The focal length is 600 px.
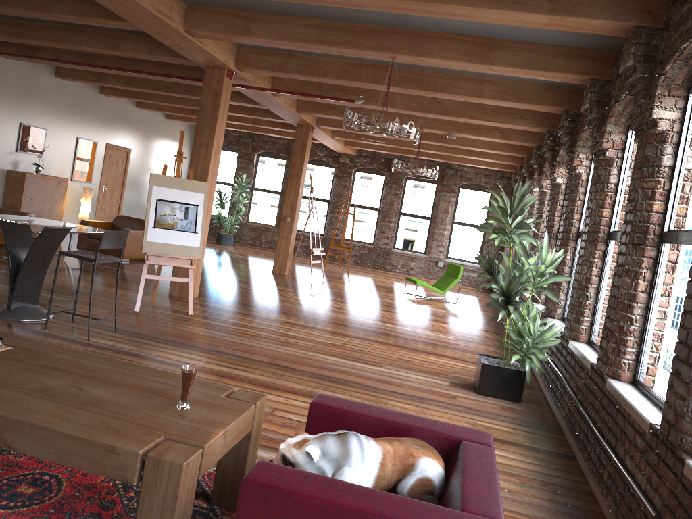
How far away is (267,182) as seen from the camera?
17572 mm

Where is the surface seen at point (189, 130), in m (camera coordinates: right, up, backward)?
(-4.55, 2.96, -17.39)

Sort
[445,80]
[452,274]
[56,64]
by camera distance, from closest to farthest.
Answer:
[445,80] → [56,64] → [452,274]

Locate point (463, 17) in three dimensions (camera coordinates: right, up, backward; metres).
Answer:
(0.90, 1.64, -4.58)

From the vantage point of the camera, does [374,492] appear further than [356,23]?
No

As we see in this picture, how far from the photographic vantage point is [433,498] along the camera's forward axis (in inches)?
94.8

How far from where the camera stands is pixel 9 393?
243 cm

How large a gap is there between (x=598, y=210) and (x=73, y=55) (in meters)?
8.55

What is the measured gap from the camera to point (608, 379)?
13.3 feet

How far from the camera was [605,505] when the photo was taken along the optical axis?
142 inches

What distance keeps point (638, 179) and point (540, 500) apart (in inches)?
88.7

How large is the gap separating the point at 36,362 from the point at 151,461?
1.10m

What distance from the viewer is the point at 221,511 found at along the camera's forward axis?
2.81 m

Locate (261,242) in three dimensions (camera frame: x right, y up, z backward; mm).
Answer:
(-2470, -323, -17432)

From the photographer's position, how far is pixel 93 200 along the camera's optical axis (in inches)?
533

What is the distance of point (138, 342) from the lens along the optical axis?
217 inches

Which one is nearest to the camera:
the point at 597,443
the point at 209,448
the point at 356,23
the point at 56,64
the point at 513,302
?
the point at 209,448

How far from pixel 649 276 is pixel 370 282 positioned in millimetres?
9743

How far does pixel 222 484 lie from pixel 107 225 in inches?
359

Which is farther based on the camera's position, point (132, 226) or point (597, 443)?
point (132, 226)

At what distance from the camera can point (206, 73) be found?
7.88m

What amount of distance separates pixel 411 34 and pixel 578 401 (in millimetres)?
3681

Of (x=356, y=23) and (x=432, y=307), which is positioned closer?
(x=356, y=23)
